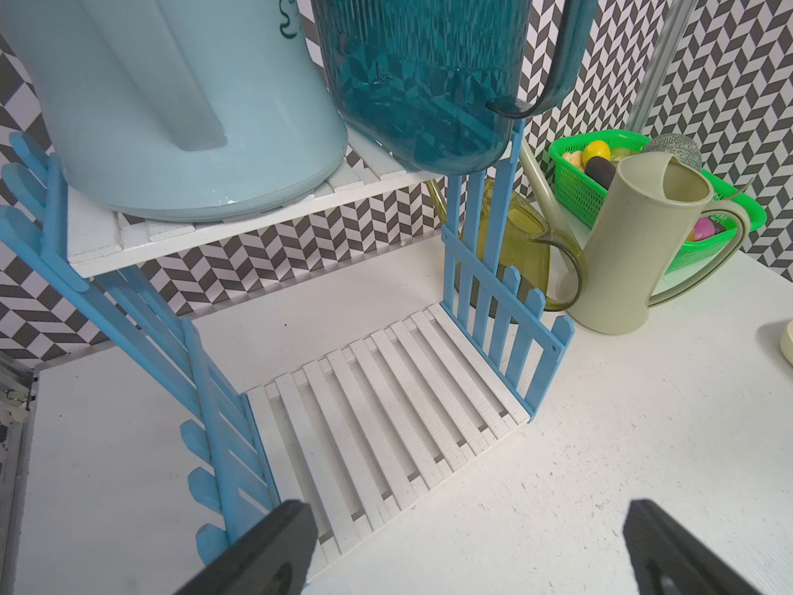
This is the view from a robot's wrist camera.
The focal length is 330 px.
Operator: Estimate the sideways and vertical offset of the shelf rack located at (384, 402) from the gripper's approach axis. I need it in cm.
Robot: left 7.2 cm, down 19.6 cm
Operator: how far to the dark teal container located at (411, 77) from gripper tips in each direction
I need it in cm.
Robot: left 1.7 cm, up 11.3 cm, forward 15.3 cm
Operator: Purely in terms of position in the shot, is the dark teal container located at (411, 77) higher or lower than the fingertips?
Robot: higher
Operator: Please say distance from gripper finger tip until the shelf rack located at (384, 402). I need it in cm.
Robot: approx. 33.4 cm
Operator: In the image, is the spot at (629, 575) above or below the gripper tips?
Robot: below
